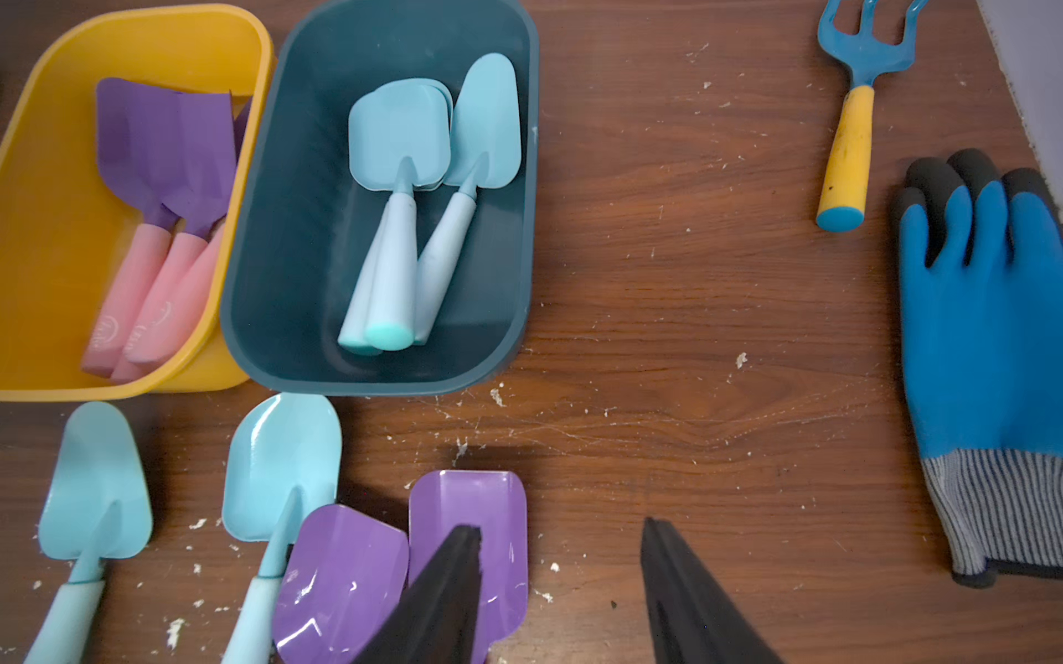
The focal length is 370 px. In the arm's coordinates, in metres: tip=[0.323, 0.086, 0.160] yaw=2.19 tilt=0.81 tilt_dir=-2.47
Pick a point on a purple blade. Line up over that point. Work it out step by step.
Purple blade: pixel (481, 499)
Where the gripper would land: (566, 508)
Offset right in the image ≈ -0.049 m
Offset up in the image ≈ 0.005 m
Image right, in the arm's axes = (cos(yaw), sin(yaw)) = (cos(2.19), sin(2.19)) = (-0.580, 0.814)
Image up, in the arm's axes = (-sin(yaw), cos(yaw)) = (-0.814, -0.580)
Move = offset right × image right + offset up × image up = -0.049 × (-0.580, 0.814) + 0.005 × (-0.814, -0.580) = (0.024, -0.043) m
Goal = tip + move = (0.323, 0.086) + (0.024, -0.043) = (0.347, 0.043) m
Distance to move = √(0.024² + (-0.043)²) = 0.049 m
Lined up already (within 0.02 m)? 0.049 ≥ 0.02, so no
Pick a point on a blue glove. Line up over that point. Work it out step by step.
Blue glove: pixel (983, 252)
Where the gripper would land: (566, 508)
Offset right in the image ≈ 0.265 m
Offset up in the image ≈ 0.144 m
Image right, in the arm's axes = (cos(yaw), sin(yaw)) = (cos(2.19), sin(2.19)) = (-0.580, 0.814)
Image up, in the arm's axes = (-sin(yaw), cos(yaw)) = (-0.814, -0.580)
Move = offset right × image right + offset up × image up = 0.265 × (-0.580, 0.814) + 0.144 × (-0.814, -0.580) = (-0.271, 0.132) m
Goal = tip + move = (0.323, 0.086) + (-0.271, 0.132) = (0.052, 0.218) m
Distance to move = √((-0.271)² + 0.132²) = 0.301 m
Lined up already (within 0.02 m)? 0.301 ≥ 0.02, so no
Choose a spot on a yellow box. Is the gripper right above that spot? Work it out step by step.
Yellow box: pixel (197, 47)
Where the gripper would land: (566, 508)
Offset right in the image ≈ -0.259 m
Offset up in the image ≈ 0.283 m
Image right, in the arm's axes = (cos(yaw), sin(yaw)) = (cos(2.19), sin(2.19)) = (-0.580, 0.814)
Image up, in the arm's axes = (-sin(yaw), cos(yaw)) = (-0.814, -0.580)
Move = offset right × image right + offset up × image up = -0.259 × (-0.580, 0.814) + 0.283 × (-0.814, -0.580) = (-0.080, -0.375) m
Goal = tip + move = (0.323, 0.086) + (-0.080, -0.375) = (0.243, -0.289) m
Distance to move = √((-0.080)² + (-0.375)²) = 0.383 m
Lined up (within 0.02 m)? 0.383 ≥ 0.02, so no
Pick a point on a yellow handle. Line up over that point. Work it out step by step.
Yellow handle: pixel (843, 199)
Where the gripper would land: (566, 508)
Offset right in the image ≈ 0.185 m
Offset up in the image ≈ 0.180 m
Image right, in the arm's axes = (cos(yaw), sin(yaw)) = (cos(2.19), sin(2.19)) = (-0.580, 0.814)
Image up, in the arm's axes = (-sin(yaw), cos(yaw)) = (-0.814, -0.580)
Move = offset right × image right + offset up × image up = 0.185 × (-0.580, 0.814) + 0.180 × (-0.814, -0.580) = (-0.254, 0.046) m
Goal = tip + move = (0.323, 0.086) + (-0.254, 0.046) = (0.069, 0.132) m
Distance to move = √((-0.254)² + 0.046²) = 0.258 m
Lined up already (within 0.02 m)? 0.258 ≥ 0.02, so no
